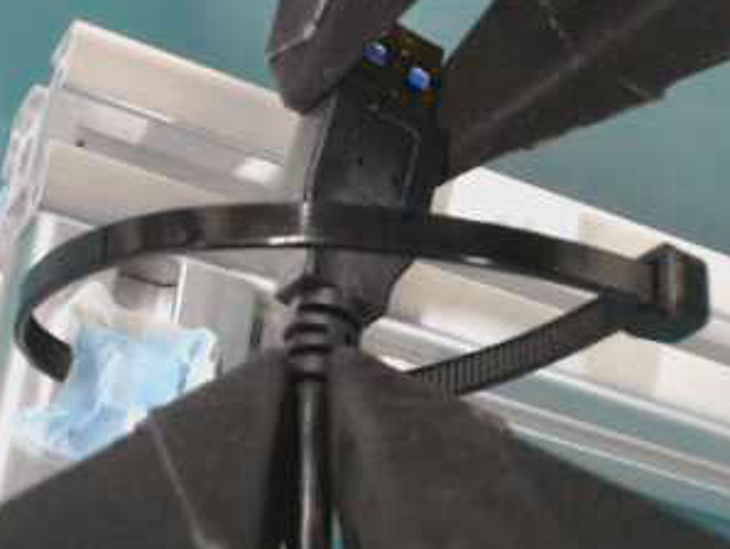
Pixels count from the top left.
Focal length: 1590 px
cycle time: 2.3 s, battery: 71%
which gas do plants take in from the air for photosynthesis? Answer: plants take in carbon dioxide for photosynthesis.
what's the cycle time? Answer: the cycle time is 2.3 s.
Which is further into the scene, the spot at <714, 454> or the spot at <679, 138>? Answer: spot at <679, 138>
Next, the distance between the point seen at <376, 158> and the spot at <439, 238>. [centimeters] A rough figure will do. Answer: 1
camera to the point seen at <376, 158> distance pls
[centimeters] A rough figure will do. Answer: 16
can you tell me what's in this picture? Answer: a close-up of dark gripper parts with a looped black zip tie around them, with pale, shiny bar-like shapes and a crumpled light blue item against a teal background.
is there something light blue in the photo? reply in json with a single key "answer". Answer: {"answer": "yes"}
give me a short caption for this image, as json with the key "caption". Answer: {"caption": "a robot's close-up view past its dark gripper"}
